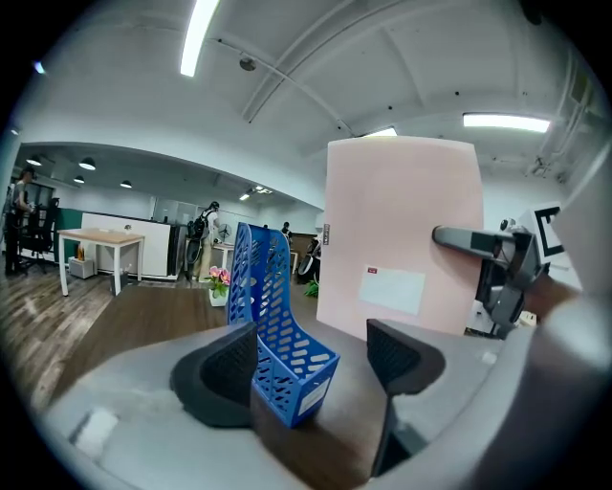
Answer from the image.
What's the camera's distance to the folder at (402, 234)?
The camera is 19 centimetres from the folder at (402, 234).
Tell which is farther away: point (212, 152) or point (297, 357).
Looks like point (212, 152).
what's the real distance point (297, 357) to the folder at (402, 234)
Close to 28 centimetres.
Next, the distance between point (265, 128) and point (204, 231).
Close to 250 centimetres.
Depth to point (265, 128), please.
I'd estimate 252 centimetres.
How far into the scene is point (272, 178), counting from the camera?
Roughly 287 centimetres.
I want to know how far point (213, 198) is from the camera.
Its depth is about 476 centimetres.
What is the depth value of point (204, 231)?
Somewhere near 217 centimetres.
